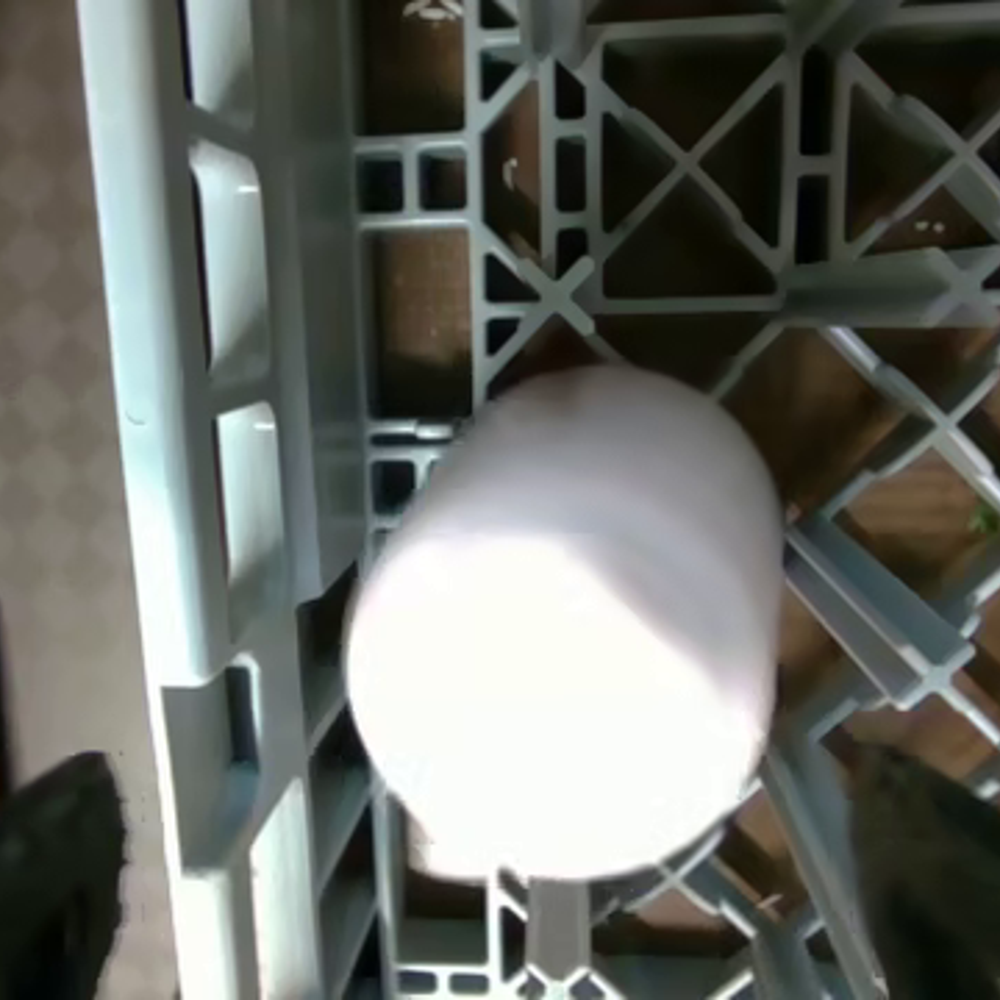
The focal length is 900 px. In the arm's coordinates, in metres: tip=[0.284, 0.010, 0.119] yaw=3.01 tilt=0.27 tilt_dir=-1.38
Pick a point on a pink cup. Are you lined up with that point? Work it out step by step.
Pink cup: pixel (576, 626)
Going straight down, the gripper lands at: (482, 734)
Offset right in the picture ≈ 0.012 m
Offset up in the picture ≈ 0.016 m
Picture right, in the arm's axes = (cos(yaw), sin(yaw)) = (cos(3.01), sin(3.01)) = (-0.991, 0.131)
Picture up, in the arm's axes = (-sin(yaw), cos(yaw)) = (-0.131, -0.991)
Move = offset right * picture right + offset up * picture up = 0.012 * (-0.991, 0.131) + 0.016 * (-0.131, -0.991) = (-0.014, -0.014) m
New position = tip + move = (0.284, 0.010) + (-0.014, -0.014) = (0.270, -0.004) m
Length of the move = sqrt((-0.014)^2 + (-0.014)^2) = 0.01980 m
Lined up (within 0.02 m)? 0.01980 < 0.02, so yes
